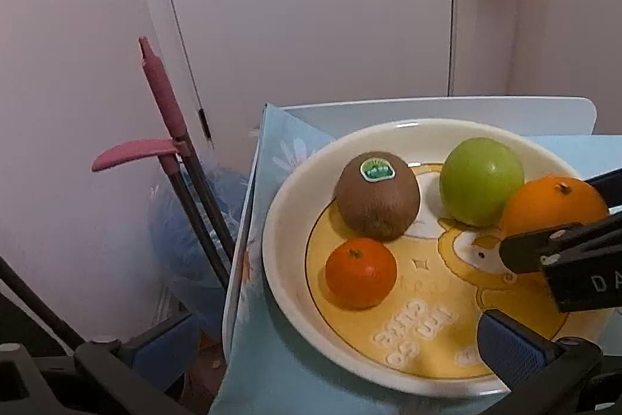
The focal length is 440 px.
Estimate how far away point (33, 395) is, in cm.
6.3
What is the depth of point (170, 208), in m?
0.884
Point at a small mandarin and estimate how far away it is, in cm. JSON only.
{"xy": [360, 274], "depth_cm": 21.8}
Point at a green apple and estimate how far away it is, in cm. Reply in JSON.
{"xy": [482, 179], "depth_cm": 24.2}
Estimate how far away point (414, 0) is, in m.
1.075
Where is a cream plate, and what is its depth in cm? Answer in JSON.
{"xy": [285, 274], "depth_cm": 22.7}
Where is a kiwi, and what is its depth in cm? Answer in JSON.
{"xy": [377, 197], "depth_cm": 24.7}
